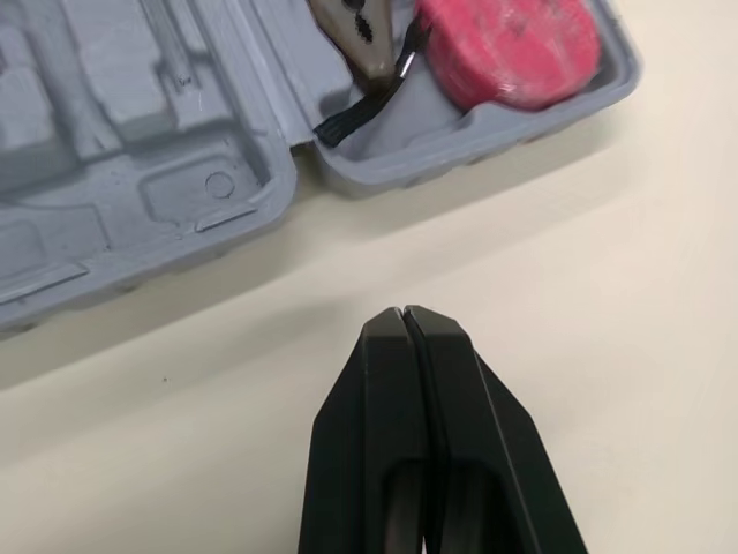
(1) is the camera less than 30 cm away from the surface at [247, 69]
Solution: yes
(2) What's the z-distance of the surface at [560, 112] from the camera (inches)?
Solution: 5.7 in
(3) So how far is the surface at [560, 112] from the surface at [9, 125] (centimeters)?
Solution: 15.6 cm
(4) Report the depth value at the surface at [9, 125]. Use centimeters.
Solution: 11.1 cm
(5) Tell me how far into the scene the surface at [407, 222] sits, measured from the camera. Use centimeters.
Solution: 14.8 cm
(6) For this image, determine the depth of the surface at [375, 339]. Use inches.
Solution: 3.0 in
